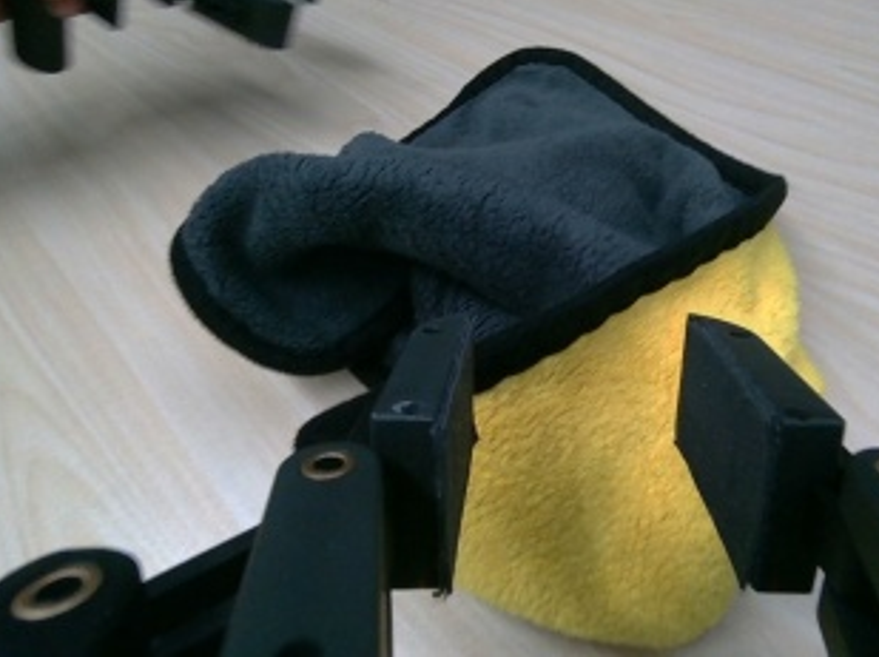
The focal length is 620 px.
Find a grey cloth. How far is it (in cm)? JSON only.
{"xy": [479, 220], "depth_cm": 16.1}
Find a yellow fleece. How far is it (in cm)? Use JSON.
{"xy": [590, 547], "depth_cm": 13.8}
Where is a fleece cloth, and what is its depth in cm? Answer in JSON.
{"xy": [550, 211], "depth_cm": 16.3}
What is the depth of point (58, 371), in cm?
22.7
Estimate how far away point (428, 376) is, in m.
0.079
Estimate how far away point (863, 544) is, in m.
0.060
